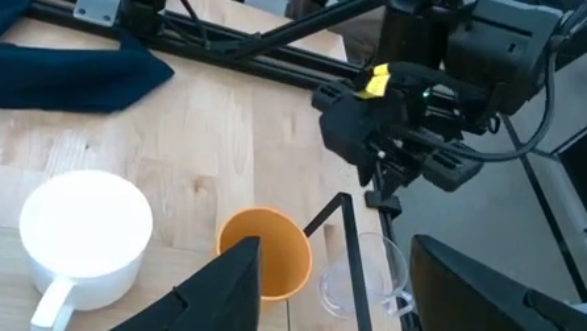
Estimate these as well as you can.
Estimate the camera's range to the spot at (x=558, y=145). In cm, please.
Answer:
277.0 centimetres
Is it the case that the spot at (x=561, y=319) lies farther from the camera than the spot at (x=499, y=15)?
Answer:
no
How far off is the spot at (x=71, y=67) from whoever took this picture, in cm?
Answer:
49.9 centimetres
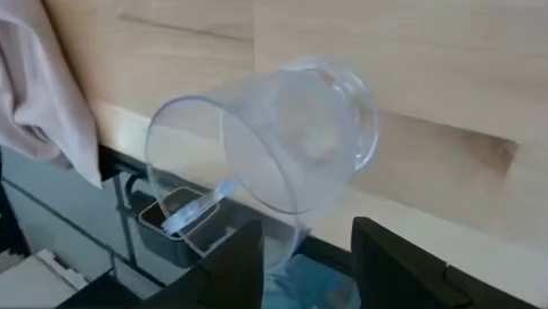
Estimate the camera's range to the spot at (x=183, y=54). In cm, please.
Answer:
23.4 centimetres
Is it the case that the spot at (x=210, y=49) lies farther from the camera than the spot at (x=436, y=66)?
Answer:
yes
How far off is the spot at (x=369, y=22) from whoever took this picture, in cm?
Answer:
16.5 centimetres
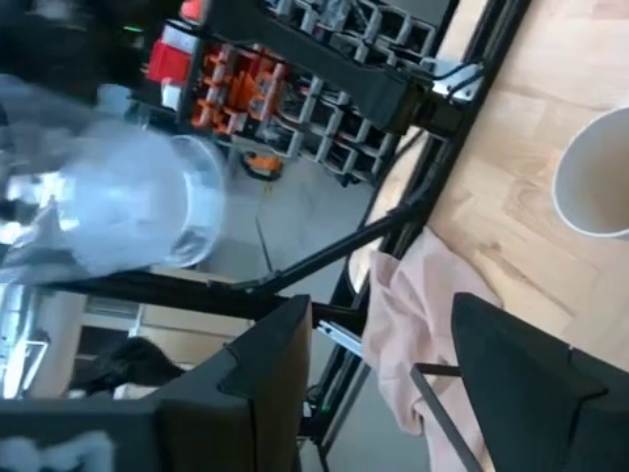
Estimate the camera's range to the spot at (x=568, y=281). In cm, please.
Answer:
41.3 centimetres
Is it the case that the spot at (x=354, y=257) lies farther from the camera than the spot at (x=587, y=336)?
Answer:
yes
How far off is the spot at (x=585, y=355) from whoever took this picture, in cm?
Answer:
6.8 centimetres
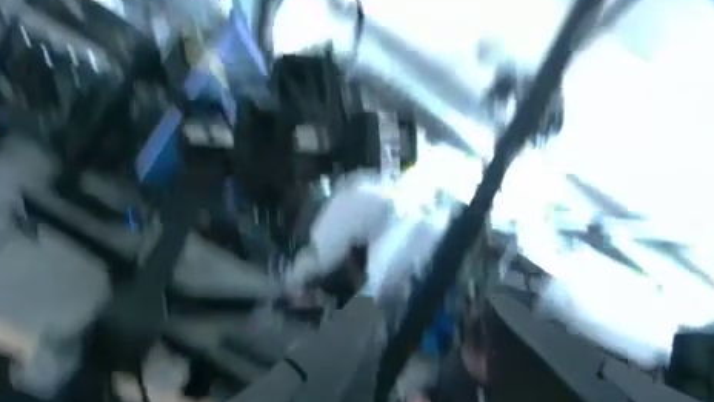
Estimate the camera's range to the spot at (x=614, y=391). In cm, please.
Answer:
6.1 centimetres
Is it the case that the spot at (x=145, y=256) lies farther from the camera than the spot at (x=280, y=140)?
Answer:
yes
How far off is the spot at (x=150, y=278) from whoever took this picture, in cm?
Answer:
67.4 centimetres
